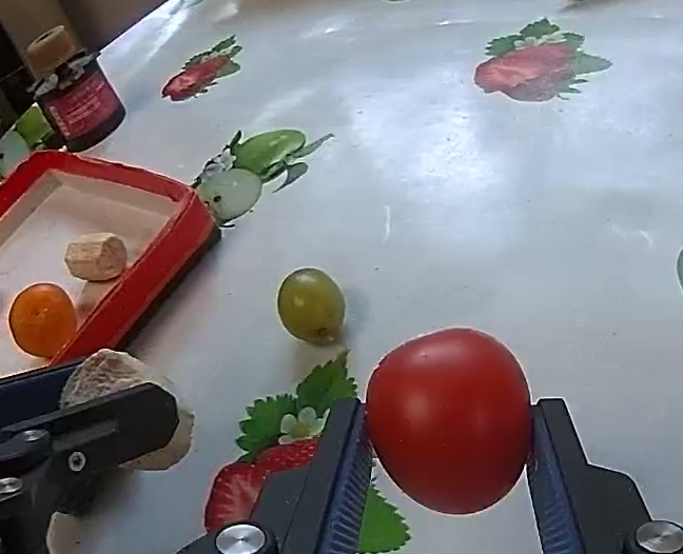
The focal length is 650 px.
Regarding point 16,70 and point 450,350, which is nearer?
point 450,350

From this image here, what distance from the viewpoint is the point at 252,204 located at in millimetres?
332

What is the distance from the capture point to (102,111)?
1.517 ft

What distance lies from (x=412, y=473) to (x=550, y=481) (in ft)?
0.09

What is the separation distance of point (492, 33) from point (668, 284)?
224 millimetres

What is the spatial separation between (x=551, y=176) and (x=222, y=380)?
0.16 metres

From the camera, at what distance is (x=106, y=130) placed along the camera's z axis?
1.541ft

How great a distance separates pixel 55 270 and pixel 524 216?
0.27 meters

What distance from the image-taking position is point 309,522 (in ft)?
0.28

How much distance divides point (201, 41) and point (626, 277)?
1.454 ft

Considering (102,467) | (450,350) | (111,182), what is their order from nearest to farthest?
(450,350), (102,467), (111,182)

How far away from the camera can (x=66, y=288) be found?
340 millimetres

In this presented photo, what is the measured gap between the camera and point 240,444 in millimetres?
232

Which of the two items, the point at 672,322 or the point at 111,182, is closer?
the point at 672,322

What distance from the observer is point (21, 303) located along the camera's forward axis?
29.1cm

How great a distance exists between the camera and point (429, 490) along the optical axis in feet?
0.37

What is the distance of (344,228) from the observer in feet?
0.96

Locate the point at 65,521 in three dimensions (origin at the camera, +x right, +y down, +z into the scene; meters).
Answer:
(-0.115, 0.099, 0.235)

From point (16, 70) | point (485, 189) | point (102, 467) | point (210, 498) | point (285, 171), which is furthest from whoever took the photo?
point (16, 70)

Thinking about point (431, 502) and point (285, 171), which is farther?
point (285, 171)

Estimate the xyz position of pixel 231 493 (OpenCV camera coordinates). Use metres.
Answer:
(-0.040, 0.076, 0.219)

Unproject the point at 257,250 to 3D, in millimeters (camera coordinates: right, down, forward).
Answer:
(-40, -12, 305)

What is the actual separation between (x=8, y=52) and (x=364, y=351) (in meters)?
1.98
